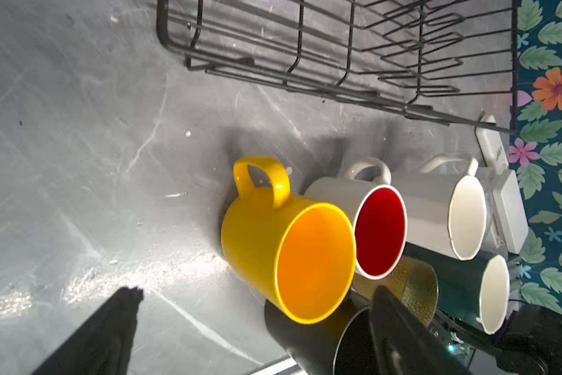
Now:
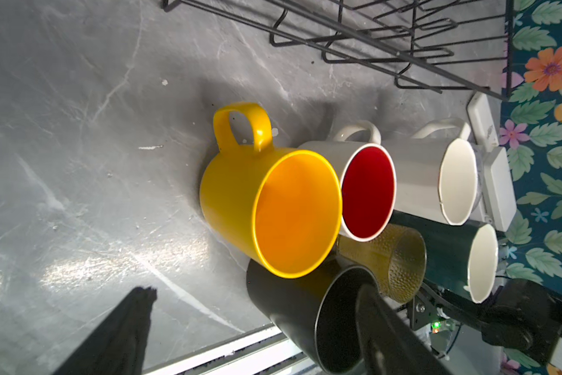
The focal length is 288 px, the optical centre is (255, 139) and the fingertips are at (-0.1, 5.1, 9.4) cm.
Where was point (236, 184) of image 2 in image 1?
[257, 233]
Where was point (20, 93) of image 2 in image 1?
[63, 155]
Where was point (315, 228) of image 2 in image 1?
[332, 276]
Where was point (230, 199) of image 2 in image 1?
[251, 247]
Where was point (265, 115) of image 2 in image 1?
[282, 166]
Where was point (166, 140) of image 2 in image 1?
[190, 186]
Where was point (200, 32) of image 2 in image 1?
[219, 85]
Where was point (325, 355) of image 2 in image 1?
out of view
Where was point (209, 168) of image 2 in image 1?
[230, 211]
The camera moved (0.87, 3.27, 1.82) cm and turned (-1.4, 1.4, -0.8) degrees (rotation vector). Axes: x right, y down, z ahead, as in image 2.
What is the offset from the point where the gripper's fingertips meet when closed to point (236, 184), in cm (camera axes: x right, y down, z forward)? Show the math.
Match in image 1: (257, 233)
Lens distortion: small, but non-square pixels can throw off triangulation
Depth by eye ≈ 19.9 cm
Right of the camera ≈ -1.3 cm
Down from the camera ≈ 2.9 cm
From the fingertips = (right, down, depth) − fingertips = (-1.3, 2.9, 19.9) − (-0.1, 5.1, 9.4) = (-1.2, -2.2, 10.5) cm
Between the fingers? no
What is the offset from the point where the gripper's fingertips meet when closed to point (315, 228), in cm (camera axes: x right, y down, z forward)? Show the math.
Match in image 1: (332, 276)
Lens distortion: small, but non-square pixels can throw off triangulation
Depth by eye ≈ 22.4 cm
Right of the camera ≈ 4.7 cm
Down from the camera ≈ 6.5 cm
From the fingertips = (right, down, depth) − fingertips = (4.7, 6.5, 22.4) − (-0.1, 5.1, 9.4) = (4.8, 1.4, 13.0) cm
Between the fingers? no
